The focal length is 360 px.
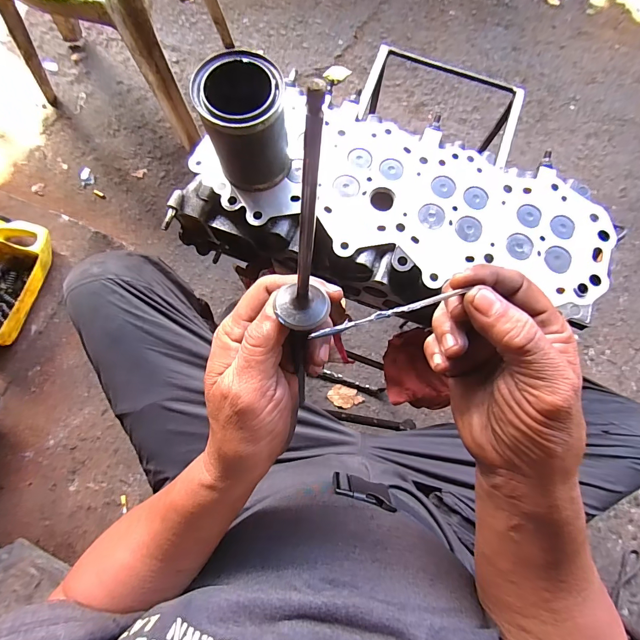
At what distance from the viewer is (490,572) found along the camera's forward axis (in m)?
0.26

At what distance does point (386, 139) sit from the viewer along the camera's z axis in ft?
1.40

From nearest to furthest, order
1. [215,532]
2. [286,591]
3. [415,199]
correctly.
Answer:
[286,591], [215,532], [415,199]

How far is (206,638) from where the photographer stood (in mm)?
217

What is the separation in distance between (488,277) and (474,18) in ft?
4.56

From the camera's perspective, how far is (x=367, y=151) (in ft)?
1.39

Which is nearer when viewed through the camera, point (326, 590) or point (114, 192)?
point (326, 590)

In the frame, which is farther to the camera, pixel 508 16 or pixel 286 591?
pixel 508 16

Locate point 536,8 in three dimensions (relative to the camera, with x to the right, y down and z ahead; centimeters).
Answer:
(69.7, -100.2, 111.7)

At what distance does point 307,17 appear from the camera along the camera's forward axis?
3.672 ft

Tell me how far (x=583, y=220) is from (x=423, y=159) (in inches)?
7.83

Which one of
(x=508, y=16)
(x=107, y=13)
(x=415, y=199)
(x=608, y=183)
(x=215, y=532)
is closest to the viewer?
(x=215, y=532)

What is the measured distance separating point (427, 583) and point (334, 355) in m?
0.28

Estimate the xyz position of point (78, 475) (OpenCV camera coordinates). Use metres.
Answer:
(-0.565, 0.362, 0.847)

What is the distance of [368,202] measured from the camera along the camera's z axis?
0.41 meters

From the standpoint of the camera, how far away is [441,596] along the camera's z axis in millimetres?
259

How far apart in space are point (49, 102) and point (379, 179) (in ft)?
3.86

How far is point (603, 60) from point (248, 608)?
1604 mm

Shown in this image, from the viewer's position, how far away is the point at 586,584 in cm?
23.0

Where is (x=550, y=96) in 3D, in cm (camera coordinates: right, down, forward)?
(70.3, -68.2, 106.0)

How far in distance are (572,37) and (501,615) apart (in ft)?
5.00

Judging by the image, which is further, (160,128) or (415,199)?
(160,128)

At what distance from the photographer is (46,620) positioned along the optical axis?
24.9 centimetres
